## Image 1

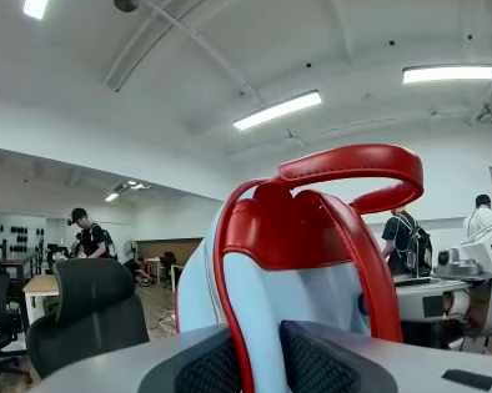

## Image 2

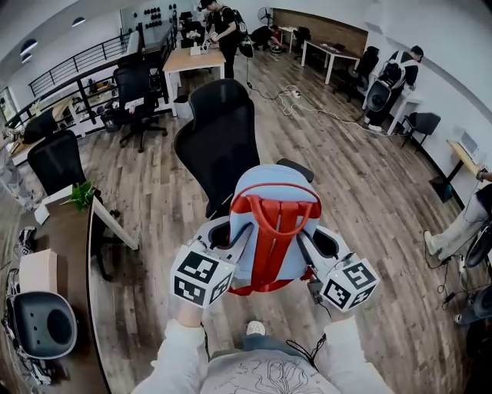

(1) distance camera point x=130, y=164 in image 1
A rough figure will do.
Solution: around 2.7 m
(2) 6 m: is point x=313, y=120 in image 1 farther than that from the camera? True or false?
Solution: false
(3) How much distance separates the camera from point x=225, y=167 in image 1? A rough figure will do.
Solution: around 4.3 m
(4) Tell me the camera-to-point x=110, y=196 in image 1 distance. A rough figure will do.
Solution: around 5.5 m
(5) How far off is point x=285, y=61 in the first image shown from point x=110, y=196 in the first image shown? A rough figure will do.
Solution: around 6.1 m
